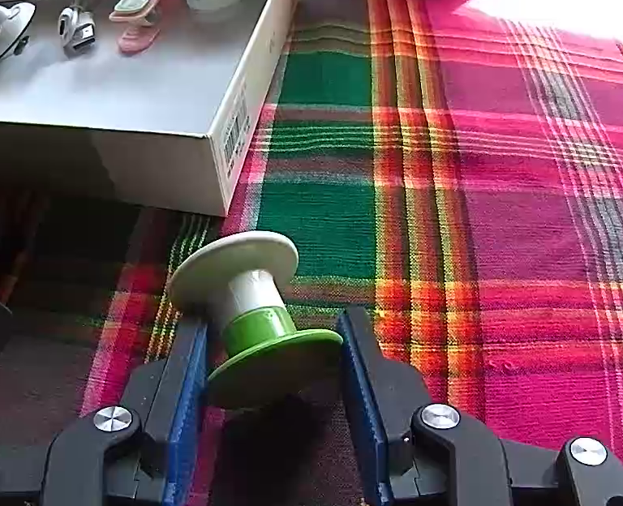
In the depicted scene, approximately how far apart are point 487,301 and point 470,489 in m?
0.08

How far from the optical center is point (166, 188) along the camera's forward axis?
148 millimetres

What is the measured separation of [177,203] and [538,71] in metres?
0.17

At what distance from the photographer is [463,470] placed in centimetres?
7.1

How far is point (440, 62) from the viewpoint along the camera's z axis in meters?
0.20

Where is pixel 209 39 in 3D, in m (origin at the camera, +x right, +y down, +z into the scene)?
(-0.046, -0.097, 0.210)

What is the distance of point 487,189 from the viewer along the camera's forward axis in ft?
0.53

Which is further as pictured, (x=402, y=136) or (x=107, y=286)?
(x=402, y=136)

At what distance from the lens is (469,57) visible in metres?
0.21

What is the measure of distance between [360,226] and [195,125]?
74mm

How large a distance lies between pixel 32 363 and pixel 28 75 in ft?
0.49

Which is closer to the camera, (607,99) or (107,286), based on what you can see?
(107,286)

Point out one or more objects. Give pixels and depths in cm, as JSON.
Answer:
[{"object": "green-and-white spool", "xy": [251, 311], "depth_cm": 10.9}]

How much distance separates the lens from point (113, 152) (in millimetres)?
137

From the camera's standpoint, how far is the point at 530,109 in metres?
0.19

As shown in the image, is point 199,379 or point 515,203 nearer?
point 199,379

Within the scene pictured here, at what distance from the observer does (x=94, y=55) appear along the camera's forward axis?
8.16 inches

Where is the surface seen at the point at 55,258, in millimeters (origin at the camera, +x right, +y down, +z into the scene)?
(-83, 3, 147)
